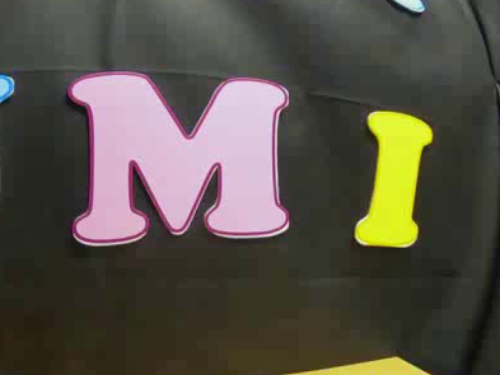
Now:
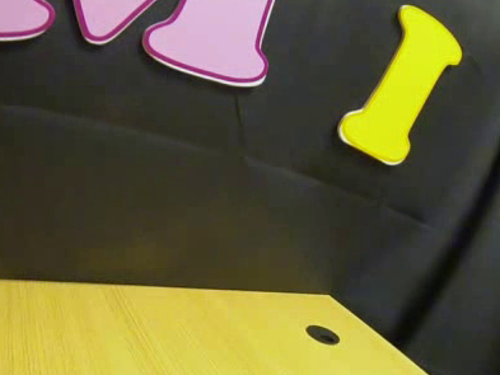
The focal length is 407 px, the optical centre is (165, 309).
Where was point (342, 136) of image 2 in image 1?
[360, 241]
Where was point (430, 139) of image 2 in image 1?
[435, 209]
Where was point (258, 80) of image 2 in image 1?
[285, 226]
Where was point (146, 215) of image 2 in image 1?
[241, 332]
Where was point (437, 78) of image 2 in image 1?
[419, 161]
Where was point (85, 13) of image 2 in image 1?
[165, 214]
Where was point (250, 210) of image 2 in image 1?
[310, 312]
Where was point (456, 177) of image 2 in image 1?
[468, 232]
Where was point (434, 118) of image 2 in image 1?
[431, 192]
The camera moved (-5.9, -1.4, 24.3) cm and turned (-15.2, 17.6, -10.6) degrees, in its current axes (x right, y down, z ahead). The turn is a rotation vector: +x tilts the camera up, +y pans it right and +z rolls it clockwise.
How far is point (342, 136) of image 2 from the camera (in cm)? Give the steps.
In image 1: (360, 241)
Lens distortion: too large to triangulate
Estimated depth ~ 47.2 cm
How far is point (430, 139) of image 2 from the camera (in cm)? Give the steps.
In image 1: (435, 209)
Lens distortion: too large to triangulate
Estimated depth ~ 50.5 cm
